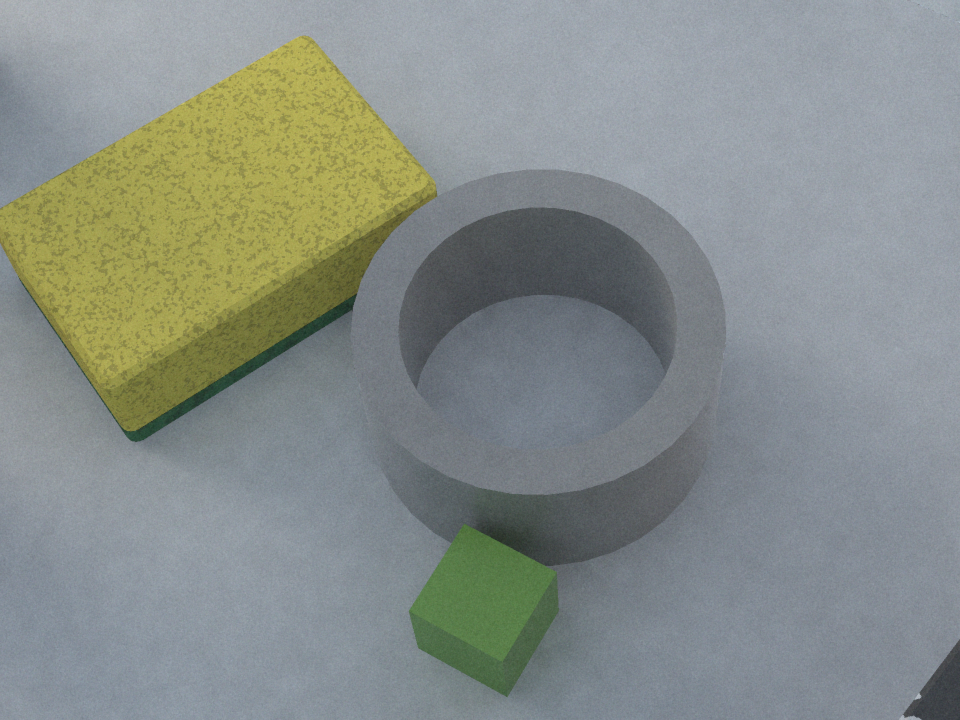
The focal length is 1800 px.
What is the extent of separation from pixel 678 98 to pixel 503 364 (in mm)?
112

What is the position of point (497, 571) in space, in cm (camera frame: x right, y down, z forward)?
(0.5, 5.6, 47.6)

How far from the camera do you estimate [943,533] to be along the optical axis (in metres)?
0.50

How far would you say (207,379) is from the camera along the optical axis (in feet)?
1.74

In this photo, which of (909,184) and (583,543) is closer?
(583,543)

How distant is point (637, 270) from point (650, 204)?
0.78 inches

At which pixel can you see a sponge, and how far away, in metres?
(214, 234), 0.523 metres

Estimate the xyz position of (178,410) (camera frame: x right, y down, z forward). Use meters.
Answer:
(-0.089, 0.015, 0.532)

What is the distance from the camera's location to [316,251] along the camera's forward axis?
518mm

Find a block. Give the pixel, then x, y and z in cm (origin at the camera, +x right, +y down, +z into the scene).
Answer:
(485, 609), at (0.1, 6.5, 47.1)

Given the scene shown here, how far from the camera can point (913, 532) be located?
50.5 centimetres

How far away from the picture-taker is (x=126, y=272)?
1.702 ft

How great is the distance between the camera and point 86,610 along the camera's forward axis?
50.8 cm

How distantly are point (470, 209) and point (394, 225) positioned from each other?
0.100 ft

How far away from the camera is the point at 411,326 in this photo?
0.51 meters

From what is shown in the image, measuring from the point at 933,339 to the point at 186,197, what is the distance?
0.739 feet

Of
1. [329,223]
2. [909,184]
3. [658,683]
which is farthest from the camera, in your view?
[909,184]

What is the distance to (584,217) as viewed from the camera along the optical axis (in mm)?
507

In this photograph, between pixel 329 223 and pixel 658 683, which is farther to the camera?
pixel 329 223
